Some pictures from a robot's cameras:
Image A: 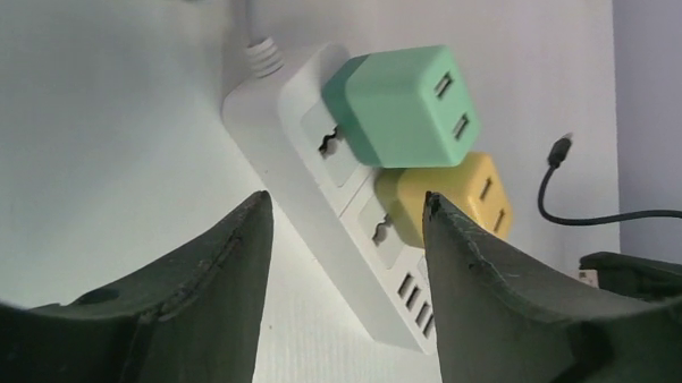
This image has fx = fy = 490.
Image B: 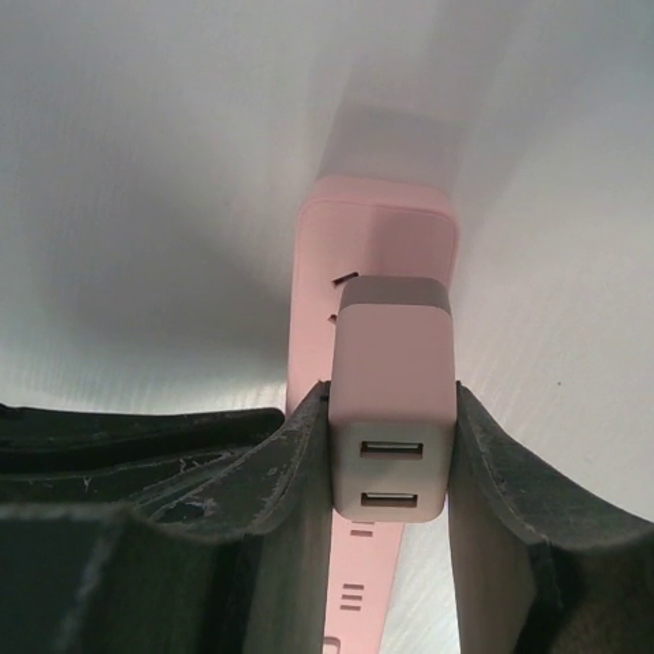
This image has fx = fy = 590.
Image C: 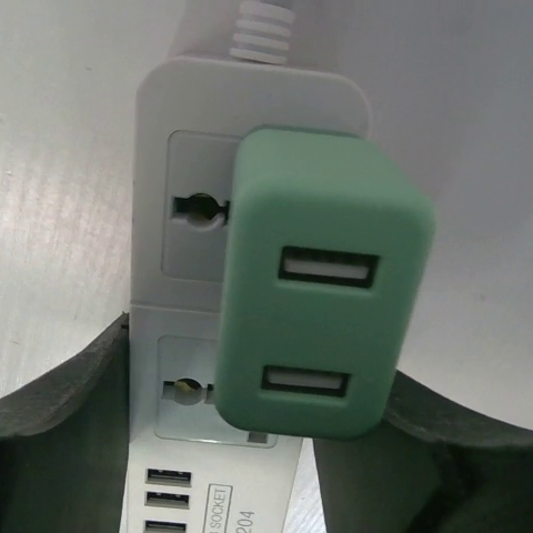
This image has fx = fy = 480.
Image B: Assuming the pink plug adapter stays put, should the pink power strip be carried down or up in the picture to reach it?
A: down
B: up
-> A: down
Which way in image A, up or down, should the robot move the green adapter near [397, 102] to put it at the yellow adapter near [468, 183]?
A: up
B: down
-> B: down
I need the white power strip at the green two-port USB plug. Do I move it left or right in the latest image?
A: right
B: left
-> A: right
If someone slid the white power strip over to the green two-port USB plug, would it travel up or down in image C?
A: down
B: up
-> A: down
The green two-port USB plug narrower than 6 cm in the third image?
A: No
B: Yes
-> B: Yes
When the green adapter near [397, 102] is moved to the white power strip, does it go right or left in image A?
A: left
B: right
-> A: left
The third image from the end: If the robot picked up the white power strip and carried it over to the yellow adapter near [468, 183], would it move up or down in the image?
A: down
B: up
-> A: down
